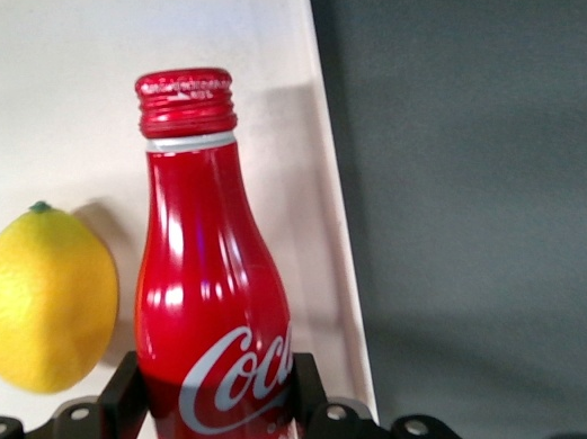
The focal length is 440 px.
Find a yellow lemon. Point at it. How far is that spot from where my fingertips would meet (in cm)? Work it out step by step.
Where the fingertips would meet: pixel (214, 373), depth ≈ 15.5 cm
Yellow lemon: pixel (47, 288), depth ≈ 16.9 cm
Ahead = object depth - fingertip depth = 16.9 - 15.5 = 1.4 cm
Right of the fingertips ≈ -6.6 cm
Down from the fingertips ≈ -2.8 cm
Total distance = √(ahead² + right² + down²) = √(1.4² + (-6.6)² + (-2.8)²) = 7.3 cm
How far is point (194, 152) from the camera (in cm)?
11.7
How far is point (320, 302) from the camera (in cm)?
18.4
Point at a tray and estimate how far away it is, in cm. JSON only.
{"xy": [9, 61], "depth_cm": 20.5}
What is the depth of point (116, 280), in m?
0.20
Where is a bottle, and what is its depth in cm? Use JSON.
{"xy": [212, 313], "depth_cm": 12.1}
